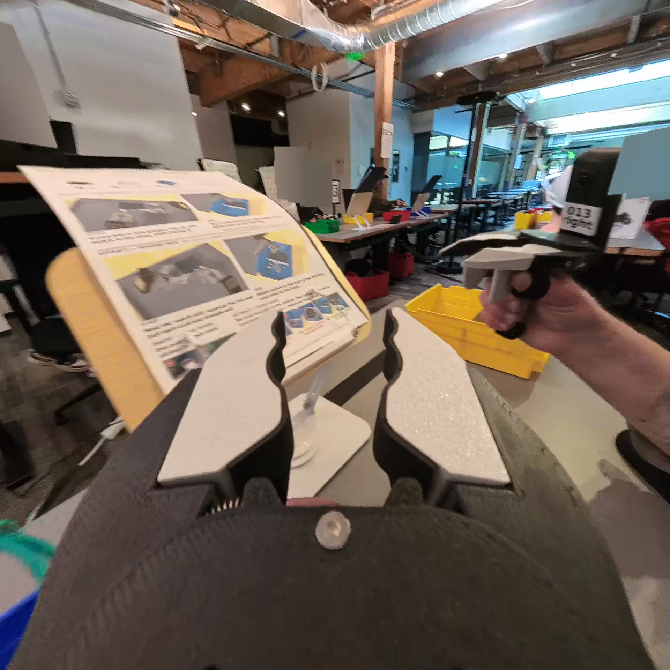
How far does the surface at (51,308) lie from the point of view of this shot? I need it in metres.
1.525 m.
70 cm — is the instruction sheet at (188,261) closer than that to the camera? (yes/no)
Yes
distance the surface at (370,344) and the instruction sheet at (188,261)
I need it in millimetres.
approx 479 mm
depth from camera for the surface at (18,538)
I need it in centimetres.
I'd say 18.3 cm.
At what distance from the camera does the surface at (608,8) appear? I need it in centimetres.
268.8 cm, roughly.
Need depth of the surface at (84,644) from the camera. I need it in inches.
Its depth is about 1.5 in.
